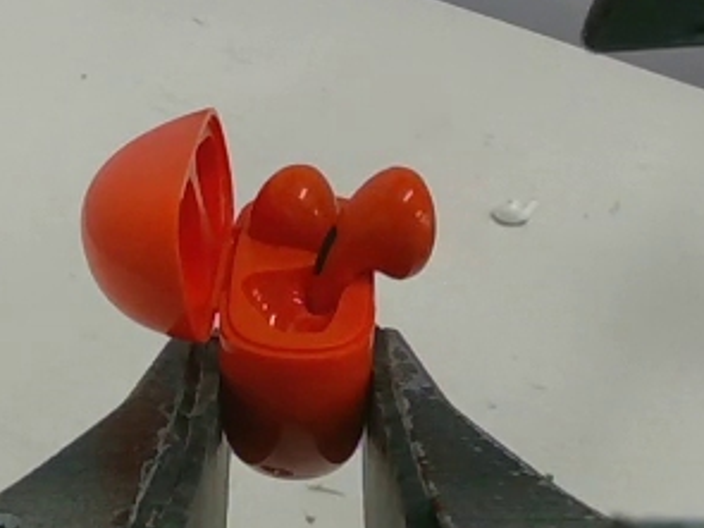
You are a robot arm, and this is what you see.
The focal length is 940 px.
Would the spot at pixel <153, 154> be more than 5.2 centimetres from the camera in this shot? yep
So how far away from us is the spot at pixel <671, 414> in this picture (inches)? 18.6 inches
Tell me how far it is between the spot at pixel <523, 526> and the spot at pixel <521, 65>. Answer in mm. 678 millimetres
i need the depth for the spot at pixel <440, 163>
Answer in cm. 60.6 centimetres
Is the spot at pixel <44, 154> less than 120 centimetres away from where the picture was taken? yep
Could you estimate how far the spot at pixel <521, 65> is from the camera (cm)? 72.0 centimetres
